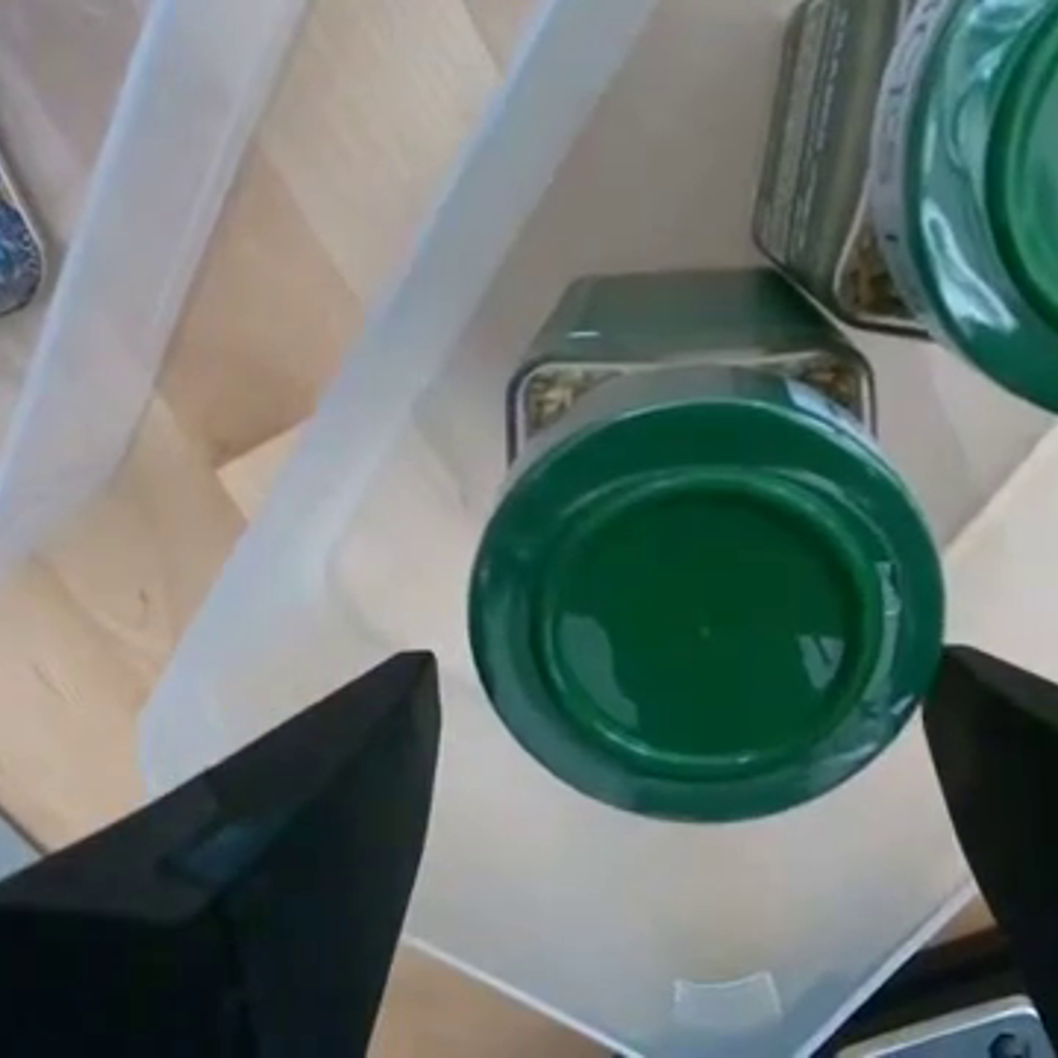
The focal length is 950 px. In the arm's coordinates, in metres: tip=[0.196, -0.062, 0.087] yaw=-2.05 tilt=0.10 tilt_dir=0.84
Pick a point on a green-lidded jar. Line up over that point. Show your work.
Green-lidded jar: pixel (706, 601)
Spot straight below the gripper: (688, 683)
Offset right in the picture: about 0.001 m
Offset up in the picture: about 0.016 m
Picture right, in the arm's axes = (cos(yaw), sin(yaw)) = (cos(-2.05), sin(-2.05)) = (-0.461, -0.887)
Picture up, in the arm's axes = (-sin(yaw), cos(yaw)) = (0.887, -0.461)
Move = offset right * picture right + offset up * picture up = 0.001 * (-0.461, -0.887) + 0.016 * (0.887, -0.461) = (0.014, -0.008) m
Goal = tip + move = (0.196, -0.062) + (0.014, -0.008) = (0.210, -0.070) m
Length of the move = sqrt(0.014^2 + (-0.008)^2) = 0.016 m
Lined up already (within 0.02 m)? 0.016 < 0.02, so yes
